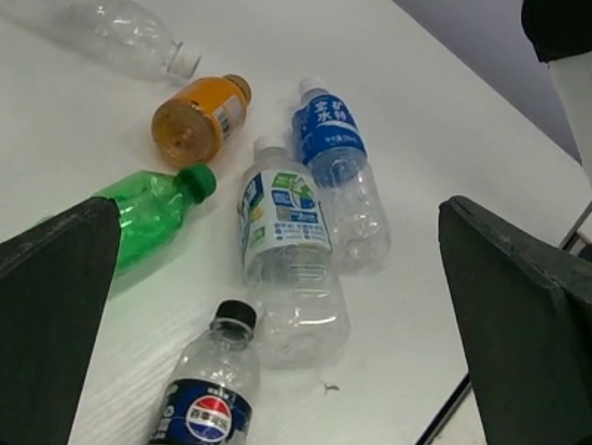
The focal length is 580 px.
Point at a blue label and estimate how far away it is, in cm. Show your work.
Position in the image: (205, 416)
Opposite edges: (162, 408), (246, 430)
Size in the image = √((246 − 162)² + (430 − 408)²) = 87 px
Real size ≈ 5.2 cm
Distance from the camera = focal length × real size ÷ size in the image = 580 × 5.2 ÷ 87 = 34.7 cm
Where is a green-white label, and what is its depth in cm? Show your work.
Position in the image: (278, 210)
Opposite edges: (240, 224), (318, 205)
Size in the image = √((318 − 240)² + (224 − 205)²) = 80 px
Real size ≈ 6.4 cm
Distance from the camera = focal length × real size ÷ size in the image = 580 × 6.4 ÷ 80 = 46.4 cm
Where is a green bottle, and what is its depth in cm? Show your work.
Position in the image: (154, 201)
Opposite edges: (138, 174), (172, 238)
Size in the image = √((172 − 138)² + (238 − 174)²) = 72 px
Real size ≈ 5.4 cm
Distance from the camera = focal length × real size ÷ size in the image = 580 × 5.4 ÷ 72 = 43.5 cm
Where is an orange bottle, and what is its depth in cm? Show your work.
Position in the image: (194, 124)
Opposite edges: (184, 90), (223, 143)
Size in the image = √((223 − 184)² + (143 − 90)²) = 66 px
Real size ≈ 5.5 cm
Distance from the camera = focal length × real size ÷ size in the image = 580 × 5.5 ÷ 66 = 48.3 cm
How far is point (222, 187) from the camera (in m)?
0.52
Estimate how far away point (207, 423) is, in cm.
33.3
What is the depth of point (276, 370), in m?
0.43
